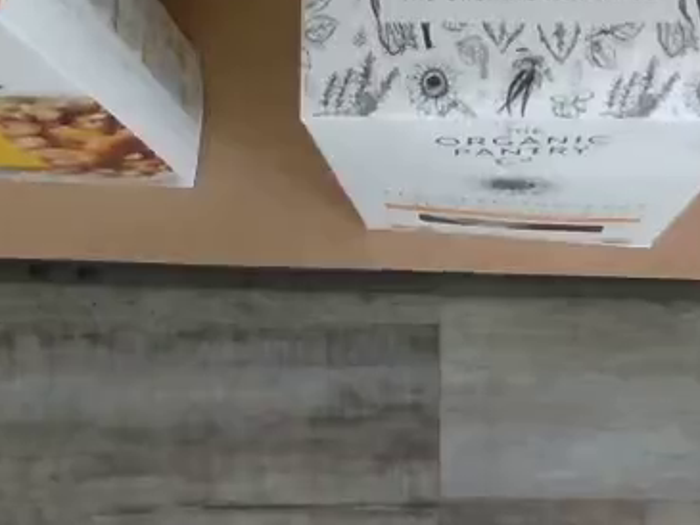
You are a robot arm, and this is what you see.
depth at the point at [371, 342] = 55.4 centimetres
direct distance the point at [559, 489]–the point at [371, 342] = 11.4 centimetres
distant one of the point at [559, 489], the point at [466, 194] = the point at [559, 489]
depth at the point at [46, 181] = 49.6 centimetres
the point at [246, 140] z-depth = 49.7 centimetres
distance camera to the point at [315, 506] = 54.5 centimetres
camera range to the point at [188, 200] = 49.7 centimetres
